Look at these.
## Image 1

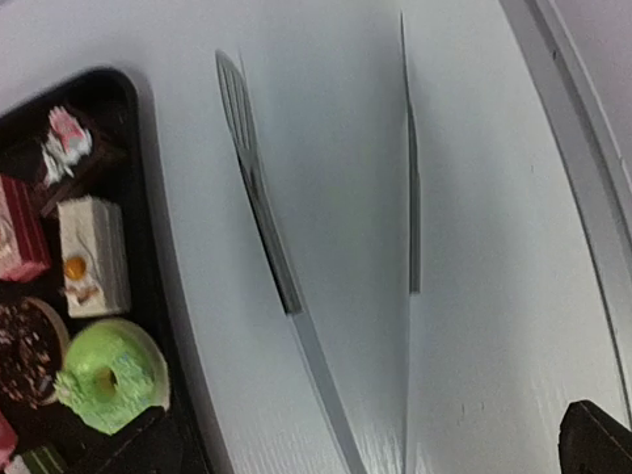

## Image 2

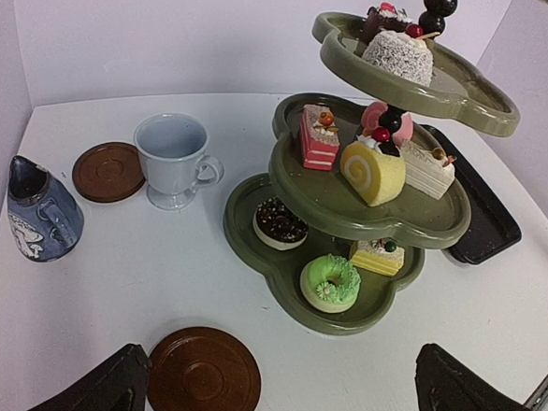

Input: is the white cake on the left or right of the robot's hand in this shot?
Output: Right
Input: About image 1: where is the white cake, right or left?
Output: Left
